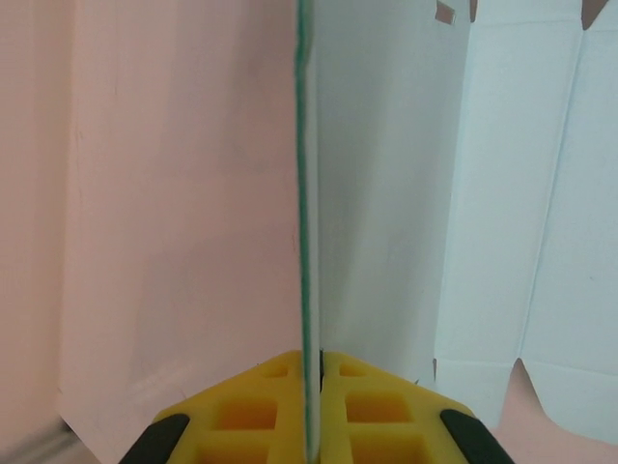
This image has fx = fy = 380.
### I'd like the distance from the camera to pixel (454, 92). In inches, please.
6.3

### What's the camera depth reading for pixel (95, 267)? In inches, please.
16.2

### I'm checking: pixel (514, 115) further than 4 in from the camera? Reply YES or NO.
YES

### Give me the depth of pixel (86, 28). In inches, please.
13.7

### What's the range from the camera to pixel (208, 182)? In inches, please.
11.8

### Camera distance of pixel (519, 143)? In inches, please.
6.1

